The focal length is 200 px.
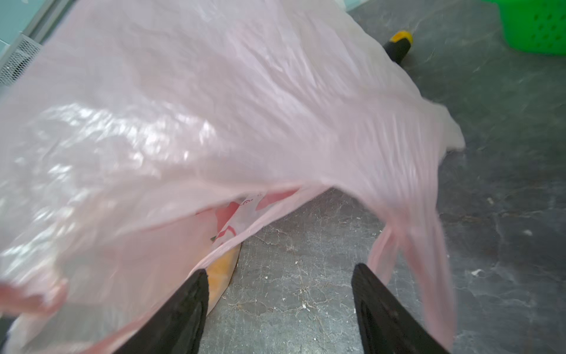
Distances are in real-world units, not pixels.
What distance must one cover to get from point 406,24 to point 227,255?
1.474ft

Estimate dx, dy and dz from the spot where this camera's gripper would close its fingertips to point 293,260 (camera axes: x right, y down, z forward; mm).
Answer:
(21, 68, 189)

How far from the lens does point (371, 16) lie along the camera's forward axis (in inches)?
13.99

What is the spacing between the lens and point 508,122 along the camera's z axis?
0.190 meters

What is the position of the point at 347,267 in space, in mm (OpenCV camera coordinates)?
(82, 106, 236)

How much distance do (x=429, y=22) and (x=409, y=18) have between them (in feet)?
0.113

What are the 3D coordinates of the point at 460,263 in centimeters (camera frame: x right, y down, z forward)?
(16.4, 7.7, 17.8)

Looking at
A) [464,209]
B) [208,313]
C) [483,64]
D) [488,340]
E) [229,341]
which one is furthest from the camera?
[208,313]

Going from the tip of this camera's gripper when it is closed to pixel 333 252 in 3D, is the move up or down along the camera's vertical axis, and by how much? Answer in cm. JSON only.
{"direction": "down", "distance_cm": 4.5}

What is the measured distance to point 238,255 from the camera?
1.169 ft

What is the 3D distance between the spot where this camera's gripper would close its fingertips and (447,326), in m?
0.176

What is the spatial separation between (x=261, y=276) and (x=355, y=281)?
24.5 centimetres

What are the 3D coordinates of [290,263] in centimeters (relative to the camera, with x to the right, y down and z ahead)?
(1.7, 12.3, 28.6)

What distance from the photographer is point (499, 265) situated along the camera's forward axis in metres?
0.163

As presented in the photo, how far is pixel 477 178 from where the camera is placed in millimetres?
190

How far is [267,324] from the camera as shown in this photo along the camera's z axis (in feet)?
0.903

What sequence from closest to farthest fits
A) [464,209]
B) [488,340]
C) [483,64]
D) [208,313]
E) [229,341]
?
[488,340]
[464,209]
[483,64]
[229,341]
[208,313]

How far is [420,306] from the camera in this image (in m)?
0.185

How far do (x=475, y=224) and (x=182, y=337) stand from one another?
24.1 centimetres

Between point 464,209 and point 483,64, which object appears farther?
point 483,64

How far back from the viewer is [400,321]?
0.207 ft

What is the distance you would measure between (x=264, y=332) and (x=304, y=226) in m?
0.146

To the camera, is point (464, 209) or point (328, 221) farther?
point (328, 221)

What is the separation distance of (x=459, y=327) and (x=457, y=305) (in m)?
0.015

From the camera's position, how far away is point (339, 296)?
23.0cm

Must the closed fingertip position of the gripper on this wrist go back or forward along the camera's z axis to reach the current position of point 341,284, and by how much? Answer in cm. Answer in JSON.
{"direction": "forward", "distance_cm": 13.8}

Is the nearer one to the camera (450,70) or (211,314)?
(450,70)
